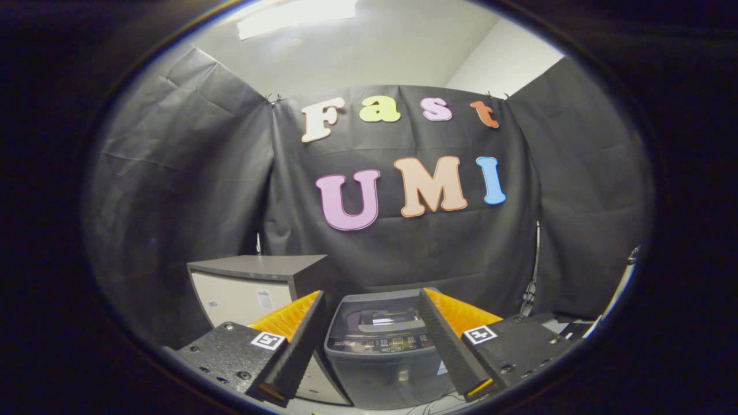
From this vantage point, how far off is the spot at pixel x=227, y=229? A rough figure will do. -> Maybe 23 inches.
Estimate, in the real 3D scene, the distance from the small grey top-loading washing machine at x=380, y=351 to the spot at pixel x=285, y=289. A rough figure will do. -> It's about 11 inches.
ok so the spot at pixel x=342, y=338 and the spot at pixel x=285, y=289, which one is further away from the camera in this shot -> It's the spot at pixel x=342, y=338.
Looking at this photo, what's the depth of the spot at pixel x=422, y=110? A rough figure will do. -> Roughly 34 inches from the viewpoint.
